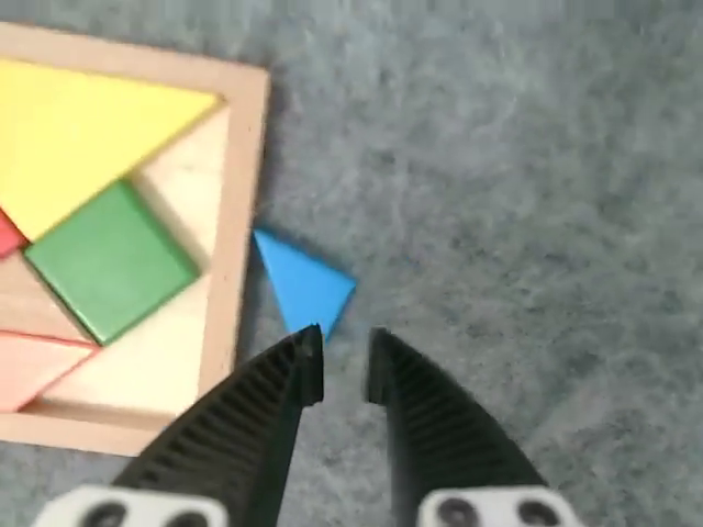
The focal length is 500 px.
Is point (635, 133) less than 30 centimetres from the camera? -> Yes.
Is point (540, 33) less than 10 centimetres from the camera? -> No.
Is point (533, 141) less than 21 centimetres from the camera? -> Yes.
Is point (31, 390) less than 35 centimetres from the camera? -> Yes.
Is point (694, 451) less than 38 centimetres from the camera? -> Yes.
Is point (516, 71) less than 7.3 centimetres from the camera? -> No.
